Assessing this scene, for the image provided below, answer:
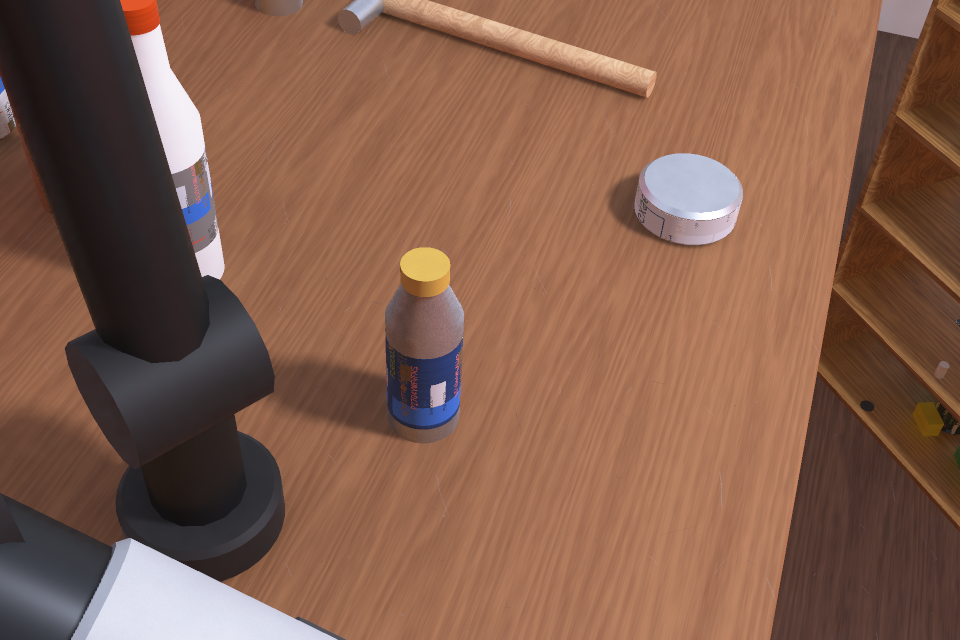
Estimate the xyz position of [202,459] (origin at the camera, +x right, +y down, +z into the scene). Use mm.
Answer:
(-153, 77, 611)

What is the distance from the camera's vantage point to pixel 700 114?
3.374 ft

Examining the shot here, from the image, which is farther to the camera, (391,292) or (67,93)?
(391,292)

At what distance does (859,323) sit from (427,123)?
4.517 feet

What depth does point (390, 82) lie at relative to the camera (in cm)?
104.2

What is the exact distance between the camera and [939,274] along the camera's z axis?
1737mm

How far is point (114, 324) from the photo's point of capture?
1.779ft

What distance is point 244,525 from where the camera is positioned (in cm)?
65.3

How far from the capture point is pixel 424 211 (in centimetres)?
91.4

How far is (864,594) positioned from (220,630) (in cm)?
164.8

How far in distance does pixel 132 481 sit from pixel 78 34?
30.6 centimetres

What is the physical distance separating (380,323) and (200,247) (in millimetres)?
142

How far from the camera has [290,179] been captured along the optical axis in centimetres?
93.5

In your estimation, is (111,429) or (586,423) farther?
(586,423)

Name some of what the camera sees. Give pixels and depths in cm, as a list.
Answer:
- can [688, 199]: 88.5 cm

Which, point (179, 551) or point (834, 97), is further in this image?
point (834, 97)

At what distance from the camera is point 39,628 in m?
0.288

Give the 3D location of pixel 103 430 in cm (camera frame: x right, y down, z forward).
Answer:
(-20.5, 6.0, 60.3)
